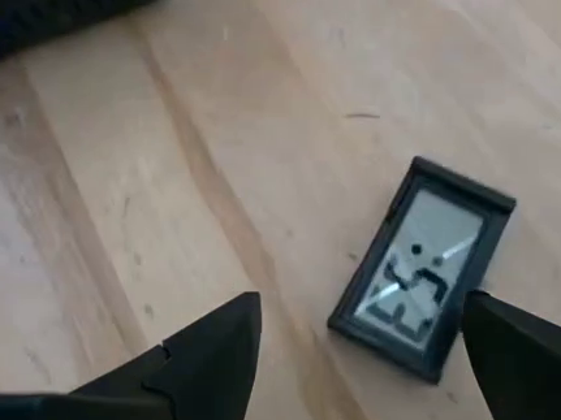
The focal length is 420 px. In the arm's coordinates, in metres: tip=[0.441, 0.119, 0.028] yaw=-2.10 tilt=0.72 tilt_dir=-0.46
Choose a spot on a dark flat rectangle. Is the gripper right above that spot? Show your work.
Dark flat rectangle: at (424, 271)
Where the gripper would land: (359, 316)
Gap right in the picture ≈ 0.020 m
Gap up in the picture ≈ 0.013 m
Picture right, in the arm's axes = (cos(yaw), sin(yaw)) = (cos(-2.10), sin(-2.10)) = (-0.505, -0.863)
Picture up, in the arm's axes = (-sin(yaw), cos(yaw)) = (0.863, -0.505)
Move = gap right × picture right + gap up × picture up = 0.020 × (-0.505, -0.863) + 0.013 × (0.863, -0.505) = (0.001, -0.024) m
New position = tip + move = (0.441, 0.119) + (0.001, -0.024) = (0.442, 0.095) m
Distance to move = √(0.001² + (-0.024)²) = 0.024 m
Lined up (within 0.02 m)? 0.024 ≥ 0.02, so no
